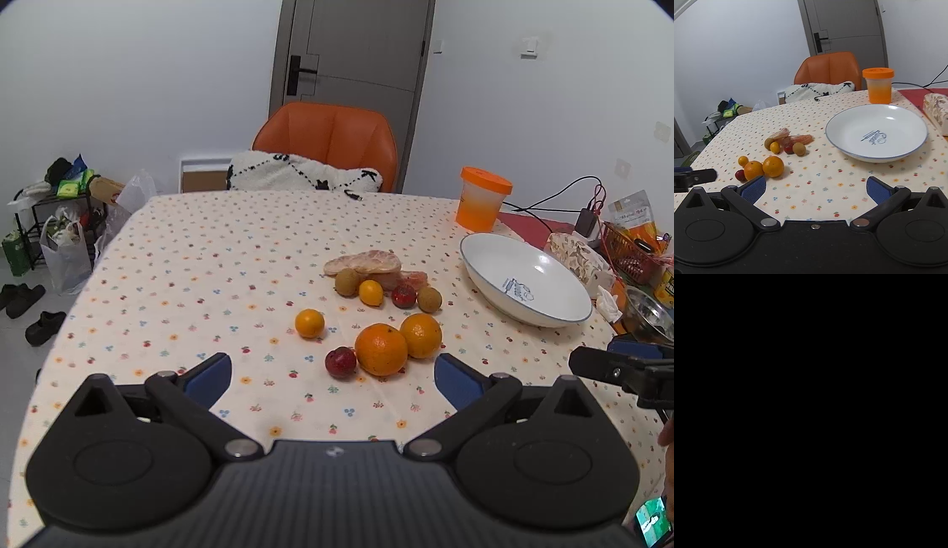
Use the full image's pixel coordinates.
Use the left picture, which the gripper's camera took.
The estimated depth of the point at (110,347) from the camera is 22 centimeters.
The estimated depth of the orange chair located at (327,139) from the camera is 99 centimeters.
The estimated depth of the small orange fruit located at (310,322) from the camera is 26 centimeters.
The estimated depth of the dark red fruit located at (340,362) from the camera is 23 centimeters.
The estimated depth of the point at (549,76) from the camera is 77 centimeters.
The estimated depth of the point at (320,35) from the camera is 131 centimeters.
